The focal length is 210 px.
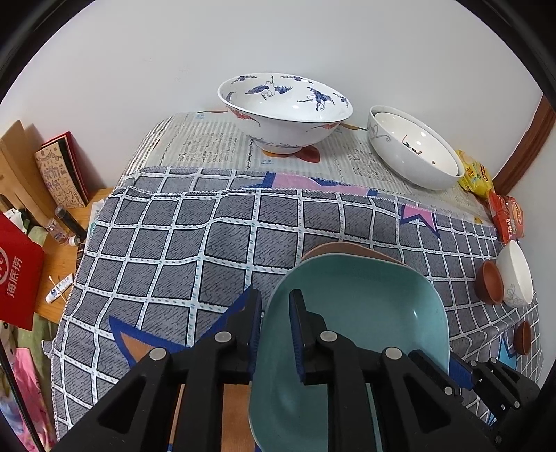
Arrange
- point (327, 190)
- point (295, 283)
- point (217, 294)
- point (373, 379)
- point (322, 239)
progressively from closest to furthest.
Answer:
1. point (373, 379)
2. point (295, 283)
3. point (217, 294)
4. point (322, 239)
5. point (327, 190)

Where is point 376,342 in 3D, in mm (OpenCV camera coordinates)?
(74, 72, 130)

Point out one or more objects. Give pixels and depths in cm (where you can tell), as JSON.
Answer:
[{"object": "brown plate", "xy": [348, 249]}, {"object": "blue crane-patterned bowl", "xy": [285, 111], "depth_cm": 30.6}, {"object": "cluttered side desk", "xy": [59, 278]}, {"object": "teal plate", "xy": [365, 313], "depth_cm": 13.7}]

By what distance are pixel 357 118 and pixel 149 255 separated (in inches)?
16.41

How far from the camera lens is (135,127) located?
33.1cm

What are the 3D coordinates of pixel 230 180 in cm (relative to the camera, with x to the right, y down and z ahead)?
(-5.1, -7.1, 23.7)

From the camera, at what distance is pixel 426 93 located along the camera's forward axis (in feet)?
0.885

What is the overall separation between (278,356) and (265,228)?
0.372ft

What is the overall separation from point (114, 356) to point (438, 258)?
365 millimetres

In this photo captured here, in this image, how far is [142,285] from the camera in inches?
6.18

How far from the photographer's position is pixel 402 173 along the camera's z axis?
266 millimetres

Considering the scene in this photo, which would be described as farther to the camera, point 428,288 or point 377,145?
point 377,145

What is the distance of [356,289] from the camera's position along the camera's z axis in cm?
14.1

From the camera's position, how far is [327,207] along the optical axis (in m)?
0.212

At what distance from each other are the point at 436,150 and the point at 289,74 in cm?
31.1

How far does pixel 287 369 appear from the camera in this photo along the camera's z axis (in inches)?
4.41

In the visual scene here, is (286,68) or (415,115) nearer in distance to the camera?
(286,68)

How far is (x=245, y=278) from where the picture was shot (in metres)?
0.177
